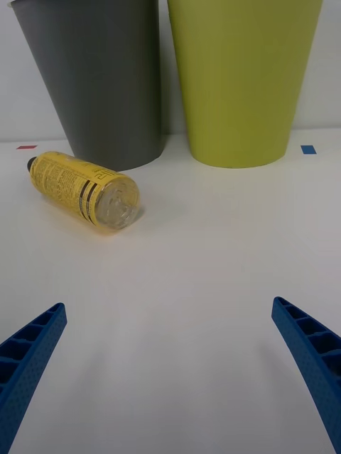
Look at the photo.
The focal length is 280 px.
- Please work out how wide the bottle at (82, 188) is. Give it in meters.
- Around 0.063m across.
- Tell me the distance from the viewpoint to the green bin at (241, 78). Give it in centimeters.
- Roughly 33.7cm from the viewpoint.
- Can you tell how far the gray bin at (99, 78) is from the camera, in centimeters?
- Its depth is about 36.3cm.
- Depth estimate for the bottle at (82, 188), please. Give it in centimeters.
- 29.0cm.
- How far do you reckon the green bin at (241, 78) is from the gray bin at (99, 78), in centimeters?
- Estimated: 18.1cm.
